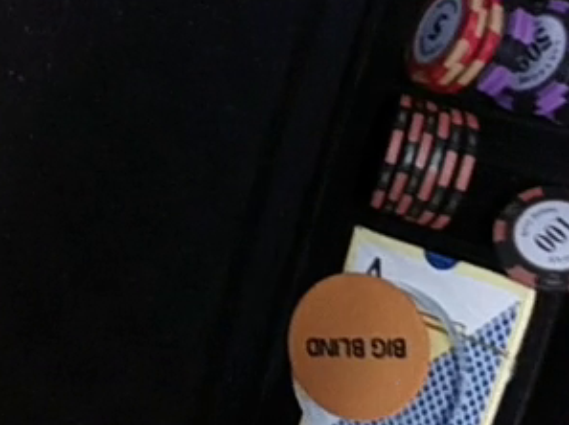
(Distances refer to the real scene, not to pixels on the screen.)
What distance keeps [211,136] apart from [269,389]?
9.1 cm

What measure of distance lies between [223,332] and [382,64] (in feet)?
0.358

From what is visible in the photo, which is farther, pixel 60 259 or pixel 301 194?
pixel 301 194

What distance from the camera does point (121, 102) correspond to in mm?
193

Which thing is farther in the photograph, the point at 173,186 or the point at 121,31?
the point at 173,186

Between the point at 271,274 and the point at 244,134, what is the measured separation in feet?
0.158

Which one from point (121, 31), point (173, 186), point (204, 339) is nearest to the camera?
point (121, 31)

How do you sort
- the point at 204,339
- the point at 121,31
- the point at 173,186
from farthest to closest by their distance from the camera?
the point at 204,339
the point at 173,186
the point at 121,31

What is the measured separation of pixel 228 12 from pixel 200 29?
1.2 cm

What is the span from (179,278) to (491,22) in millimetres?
132

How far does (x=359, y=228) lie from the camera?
0.220 m

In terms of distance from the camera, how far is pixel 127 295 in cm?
21.2

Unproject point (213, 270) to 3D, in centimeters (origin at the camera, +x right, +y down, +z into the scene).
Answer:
(-2.5, 2.0, 22.7)

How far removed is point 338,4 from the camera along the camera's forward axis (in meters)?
0.215

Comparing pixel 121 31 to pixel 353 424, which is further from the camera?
pixel 353 424

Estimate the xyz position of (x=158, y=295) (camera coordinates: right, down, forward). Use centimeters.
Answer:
(-4.3, 2.8, 21.8)

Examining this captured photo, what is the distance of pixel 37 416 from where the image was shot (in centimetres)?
20.3

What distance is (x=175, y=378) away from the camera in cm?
23.0

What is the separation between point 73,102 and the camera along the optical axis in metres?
0.184

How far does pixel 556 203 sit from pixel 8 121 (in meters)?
0.167

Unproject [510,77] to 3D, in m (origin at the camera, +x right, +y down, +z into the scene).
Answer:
(0.069, -0.041, 0.189)

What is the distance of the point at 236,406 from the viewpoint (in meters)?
0.231

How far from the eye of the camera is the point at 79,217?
0.641 feet
